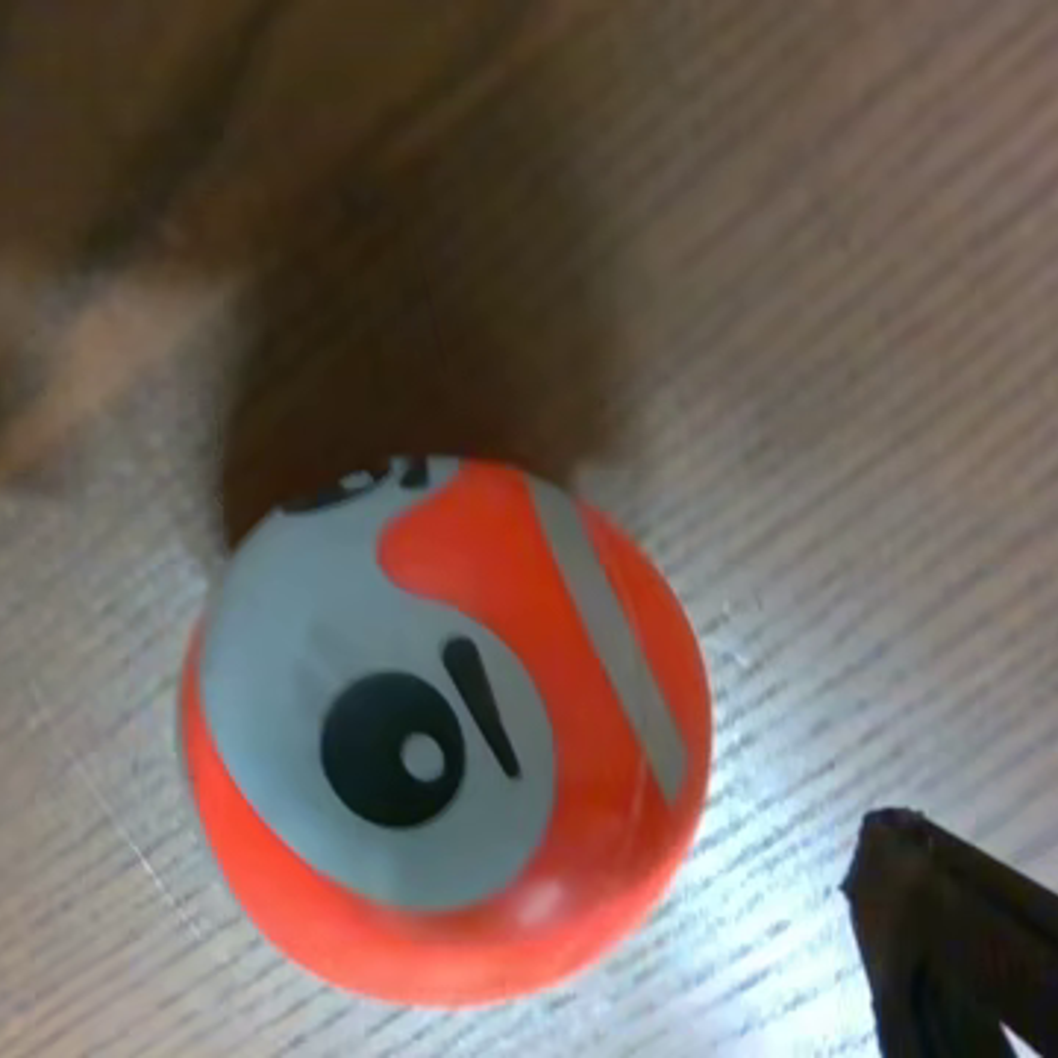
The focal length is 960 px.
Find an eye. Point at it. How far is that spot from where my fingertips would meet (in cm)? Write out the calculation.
Where the fingertips would meet: pixel (400, 875), depth ≈ 9.5 cm
Eye: pixel (389, 730), depth ≈ 8.3 cm
Ahead = object depth − fingertip depth = 8.3 − 9.5 = -1.2 cm
Right of the fingertips ≈ -0.1 cm
Down from the fingertips ≈ -1.7 cm
Straight-line distance = √(ahead² + right² + down²) = √((-1.2)² + (-0.1)² + (-1.7)²) = 2.1 cm
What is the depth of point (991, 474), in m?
0.132
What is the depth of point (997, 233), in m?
0.122
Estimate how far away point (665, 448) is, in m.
0.130
